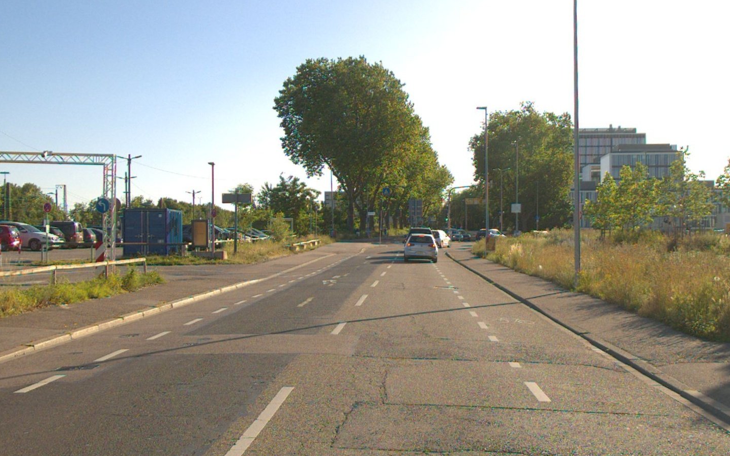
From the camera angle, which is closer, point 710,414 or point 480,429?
point 480,429

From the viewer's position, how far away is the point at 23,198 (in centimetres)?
6065

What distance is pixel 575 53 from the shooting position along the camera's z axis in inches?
871

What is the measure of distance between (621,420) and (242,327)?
7306 mm

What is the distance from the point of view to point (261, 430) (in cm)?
623

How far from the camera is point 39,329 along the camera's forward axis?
505 inches

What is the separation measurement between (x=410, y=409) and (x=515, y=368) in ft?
8.28

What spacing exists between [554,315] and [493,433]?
31.3ft

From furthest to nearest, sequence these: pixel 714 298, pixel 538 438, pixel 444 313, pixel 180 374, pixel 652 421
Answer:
pixel 444 313 > pixel 714 298 > pixel 180 374 > pixel 652 421 > pixel 538 438

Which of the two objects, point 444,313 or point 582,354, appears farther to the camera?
point 444,313

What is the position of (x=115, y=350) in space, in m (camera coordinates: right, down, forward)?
(-3.22, 1.50, 10.68)

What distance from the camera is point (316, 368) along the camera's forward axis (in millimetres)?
8948

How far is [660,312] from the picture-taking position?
14.6 metres

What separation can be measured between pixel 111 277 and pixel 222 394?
13.7 metres

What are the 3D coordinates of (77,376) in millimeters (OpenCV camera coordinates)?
(-3020, 1495, 8696)

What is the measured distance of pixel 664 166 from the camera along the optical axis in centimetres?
4129

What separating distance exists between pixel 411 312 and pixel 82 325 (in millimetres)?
5631

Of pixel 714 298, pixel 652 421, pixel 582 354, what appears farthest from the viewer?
pixel 714 298

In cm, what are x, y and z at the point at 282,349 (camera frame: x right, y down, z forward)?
(-105, 147, 1040)

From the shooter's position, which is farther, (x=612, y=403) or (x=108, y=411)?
(x=612, y=403)

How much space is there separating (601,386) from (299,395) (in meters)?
3.08

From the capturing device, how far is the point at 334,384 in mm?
8002

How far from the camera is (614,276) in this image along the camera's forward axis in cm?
1797
